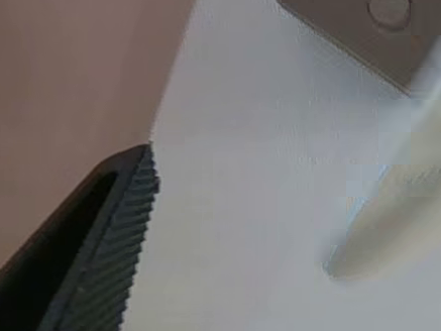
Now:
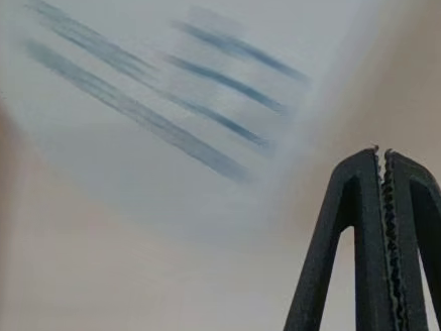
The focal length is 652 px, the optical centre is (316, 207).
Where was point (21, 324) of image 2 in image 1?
[165, 226]
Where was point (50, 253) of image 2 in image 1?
[212, 156]
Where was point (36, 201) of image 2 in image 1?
[209, 102]
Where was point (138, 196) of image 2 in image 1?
[315, 101]
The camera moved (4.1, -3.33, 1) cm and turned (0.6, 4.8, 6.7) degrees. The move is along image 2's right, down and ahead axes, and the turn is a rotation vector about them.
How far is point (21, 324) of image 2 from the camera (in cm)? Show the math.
In image 1: (165, 226)
Lens distortion: small
Corrected for the turn = (165, 226) rotated by (-0.6, -4.8, -6.7) degrees = (110, 254)
Disparity in x = 110 − 21 = 89 px
Pixels from centre = 110 − 316 = -206 px
Depth = (focal length × move right − pixels from centre × move ahead) ÷ disparity = (652 × 4.1 − (-206) × 1) ÷ 89 = (2673.2 − (-206)) ÷ 89 = 2879.2 ÷ 89 = 32.4 cm
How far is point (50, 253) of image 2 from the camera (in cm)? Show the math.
In image 1: (212, 156)
Lens distortion: small
Corrected for the turn = (212, 156) rotated by (-0.6, -4.8, -6.7) degrees = (150, 178)
Disparity in x = 150 − 50 = 100 px
Pixels from centre = 150 − 316 = -166 px
Depth = (focal length × move right − pixels from centre × move ahead) ÷ disparity = (652 × 4.1 − (-166) × 1) ÷ 100 = (2673.2 − (-166)) ÷ 100 = 2839.2 ÷ 100 = 28.4 cm
